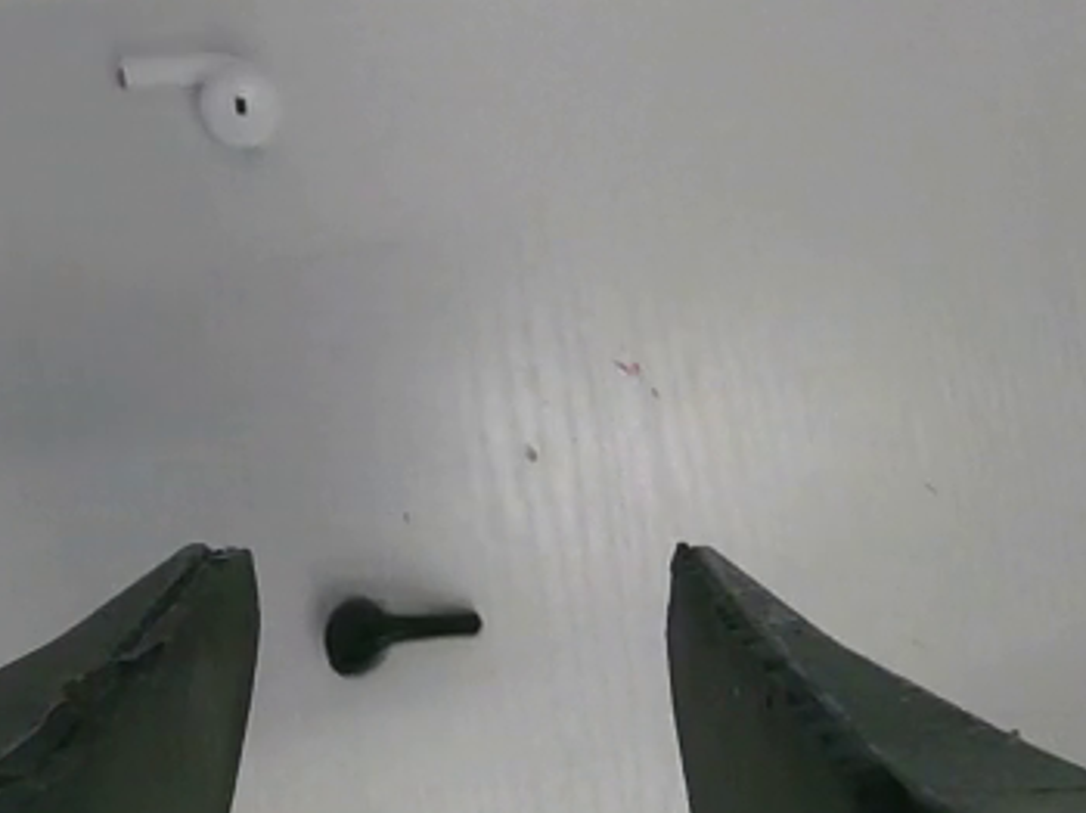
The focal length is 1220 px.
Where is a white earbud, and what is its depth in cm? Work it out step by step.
Pixel: (237, 100)
Endpoints: (151, 56), (278, 128)
Apparent size = √((278 - 151)² + (128 - 56)²) = 146 px
Physical size ≈ 2.9 cm
Depth = focal length · physical size / apparent size = 1220 · 2.9 / 146 = 24.2 cm
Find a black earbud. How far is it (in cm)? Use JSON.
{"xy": [361, 631], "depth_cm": 25.2}
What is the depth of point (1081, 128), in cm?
27.1
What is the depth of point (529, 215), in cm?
25.6
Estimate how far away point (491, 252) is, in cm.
25.6
